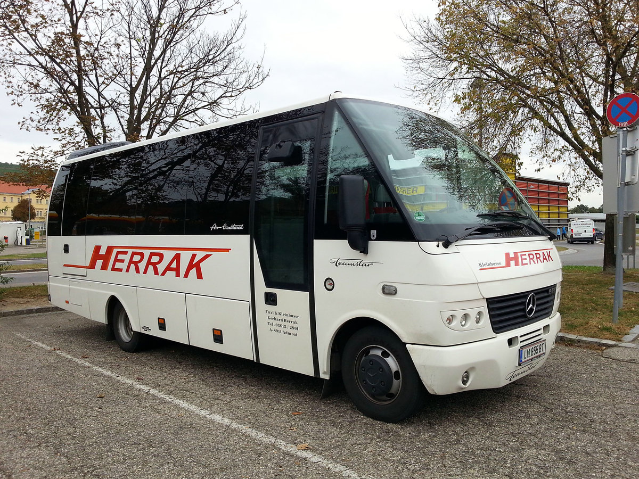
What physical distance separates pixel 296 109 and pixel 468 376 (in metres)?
2.85

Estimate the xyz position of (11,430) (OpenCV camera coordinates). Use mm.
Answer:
(-2652, 1648, 4402)

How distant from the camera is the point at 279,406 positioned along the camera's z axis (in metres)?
4.82

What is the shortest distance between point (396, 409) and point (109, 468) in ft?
7.24

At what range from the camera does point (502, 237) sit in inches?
169

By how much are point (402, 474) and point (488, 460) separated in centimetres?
65

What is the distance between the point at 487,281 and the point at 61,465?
344 cm

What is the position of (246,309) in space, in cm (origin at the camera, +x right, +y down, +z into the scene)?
(-75, 71, 521)

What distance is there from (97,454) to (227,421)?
1059 millimetres

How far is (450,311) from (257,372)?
2971 mm

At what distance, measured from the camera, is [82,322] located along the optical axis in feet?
32.6

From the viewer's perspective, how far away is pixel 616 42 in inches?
428

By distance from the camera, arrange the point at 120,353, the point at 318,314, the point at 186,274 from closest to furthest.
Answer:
the point at 318,314 → the point at 186,274 → the point at 120,353

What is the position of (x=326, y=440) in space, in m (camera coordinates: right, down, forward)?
(0.05, 1.57, 3.99)

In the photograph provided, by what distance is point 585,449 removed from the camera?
147 inches

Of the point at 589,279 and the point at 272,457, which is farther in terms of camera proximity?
the point at 589,279

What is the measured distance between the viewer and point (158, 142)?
674 cm

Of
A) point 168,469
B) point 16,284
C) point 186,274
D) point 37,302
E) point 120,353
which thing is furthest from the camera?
point 16,284

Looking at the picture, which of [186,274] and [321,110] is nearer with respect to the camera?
[321,110]

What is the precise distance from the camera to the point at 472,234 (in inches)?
160

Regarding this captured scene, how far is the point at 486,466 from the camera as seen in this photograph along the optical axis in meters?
3.51

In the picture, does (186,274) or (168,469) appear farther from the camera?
(186,274)

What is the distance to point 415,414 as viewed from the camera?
14.5 feet
